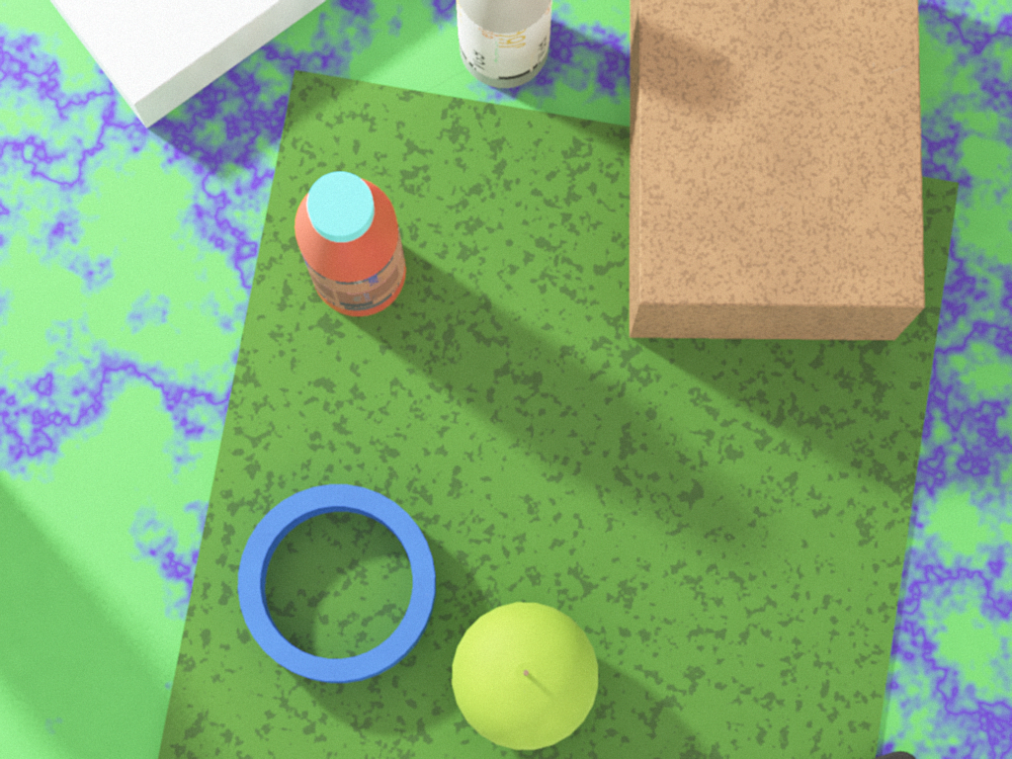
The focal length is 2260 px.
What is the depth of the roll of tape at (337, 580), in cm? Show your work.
Actual size ≈ 9.7 cm
Edge pixels: (337, 485), (337, 682)
Size in the image = 682 - 485 = 197 px
Distance = focal length × actual size / size in the image = 2260 × 9.7 / 197 = 111.3 cm
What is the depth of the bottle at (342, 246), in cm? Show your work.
Actual size ≈ 4.6 cm
Edge pixels: (304, 259), (397, 228)
Size in the image = √((397 - 304)² + (259 - 228)²) = 98 px
Distance = focal length × actual size / size in the image = 2260 × 4.6 / 98 = 106.1 cm
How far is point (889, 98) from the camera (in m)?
1.098
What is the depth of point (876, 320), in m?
1.114
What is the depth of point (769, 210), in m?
1.088
